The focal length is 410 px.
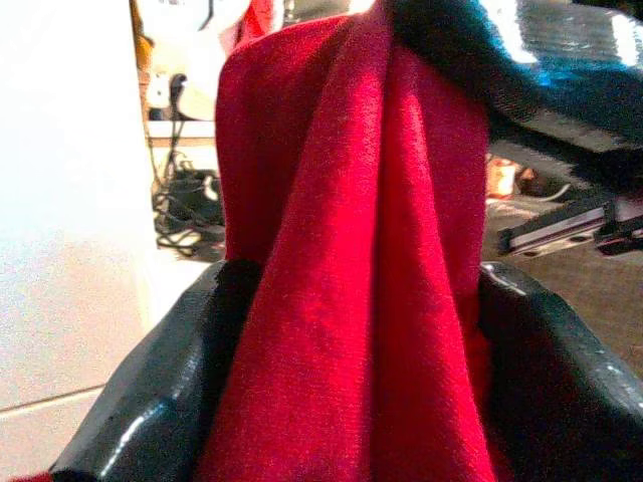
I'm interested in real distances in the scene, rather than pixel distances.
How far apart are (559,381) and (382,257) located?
33mm

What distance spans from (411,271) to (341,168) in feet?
0.061

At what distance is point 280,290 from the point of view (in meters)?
0.058

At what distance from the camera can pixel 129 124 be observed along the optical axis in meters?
0.231

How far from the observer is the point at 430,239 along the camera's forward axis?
62 mm

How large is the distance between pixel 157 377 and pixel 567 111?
7.8 centimetres

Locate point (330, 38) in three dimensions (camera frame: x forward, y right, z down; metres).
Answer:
(0.081, 0.001, -0.040)

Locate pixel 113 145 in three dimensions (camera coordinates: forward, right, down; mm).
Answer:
(229, -120, -54)

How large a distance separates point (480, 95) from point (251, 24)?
32.2 cm

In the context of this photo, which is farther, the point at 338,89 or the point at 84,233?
the point at 84,233

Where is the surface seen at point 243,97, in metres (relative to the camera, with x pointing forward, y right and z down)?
(0.090, -0.018, -0.032)

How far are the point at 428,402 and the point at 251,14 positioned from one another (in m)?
0.356

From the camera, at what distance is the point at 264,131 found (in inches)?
3.42

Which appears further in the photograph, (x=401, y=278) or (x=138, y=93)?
(x=138, y=93)

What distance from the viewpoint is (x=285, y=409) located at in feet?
0.177

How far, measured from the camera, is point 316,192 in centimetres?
6.0

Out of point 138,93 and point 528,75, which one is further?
point 138,93

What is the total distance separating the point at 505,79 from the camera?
0.067 m

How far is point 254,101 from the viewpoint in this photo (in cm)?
8.8

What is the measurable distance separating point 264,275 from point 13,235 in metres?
0.218

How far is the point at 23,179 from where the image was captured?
0.691ft
